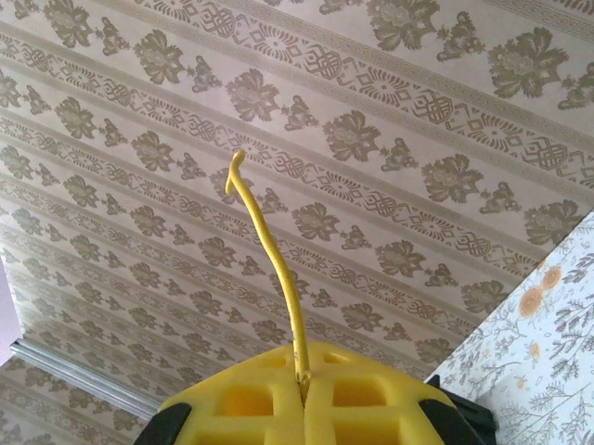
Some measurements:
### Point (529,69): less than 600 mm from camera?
yes

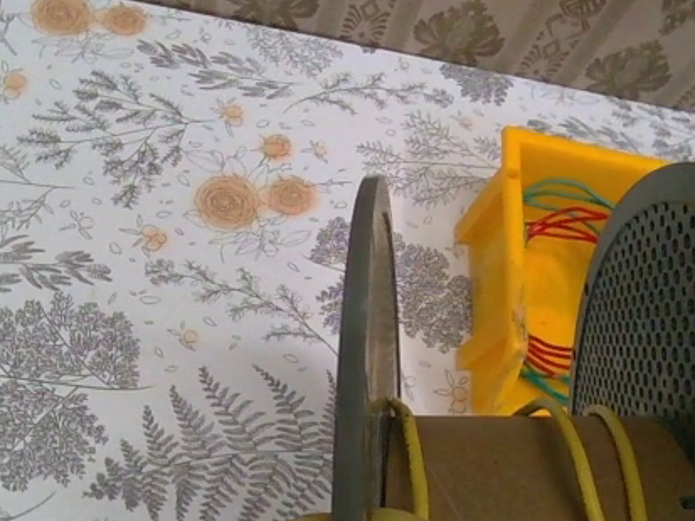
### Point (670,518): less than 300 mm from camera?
yes

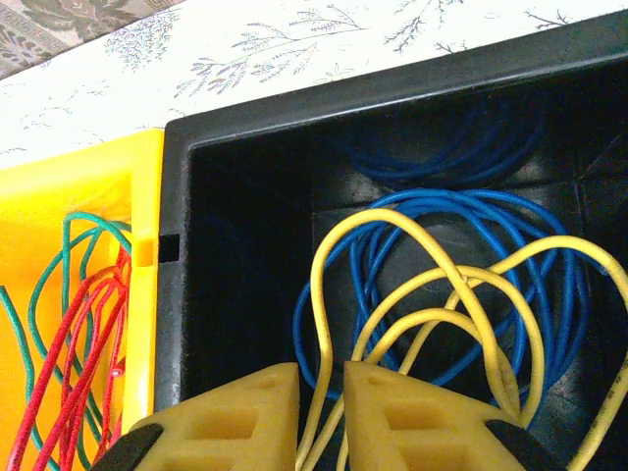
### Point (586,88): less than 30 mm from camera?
no

